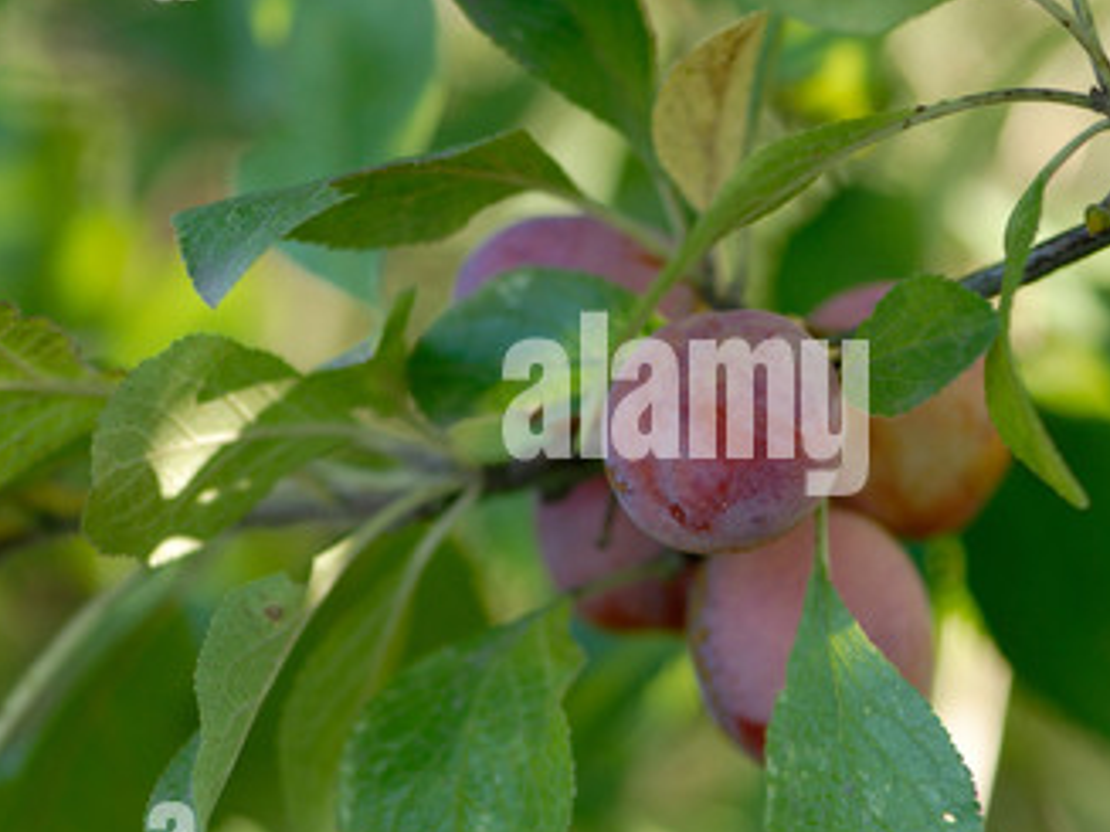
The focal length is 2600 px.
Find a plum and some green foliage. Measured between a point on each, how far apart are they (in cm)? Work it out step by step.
Plum: at (925, 443), depth ≈ 35.9 cm
Green foliage: at (364, 208), depth ≈ 34.4 cm
Difference in the image plane ≈ 8.2 cm
Depth difference = 35.9 - 34.4 = 1.5 cm
Straight-line distance = √(difference in the image plane² + depth difference²) = √(8.2² + 1.5²) = 8.3 cm
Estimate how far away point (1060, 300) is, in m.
0.478
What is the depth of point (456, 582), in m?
0.447
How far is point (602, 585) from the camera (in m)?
0.368
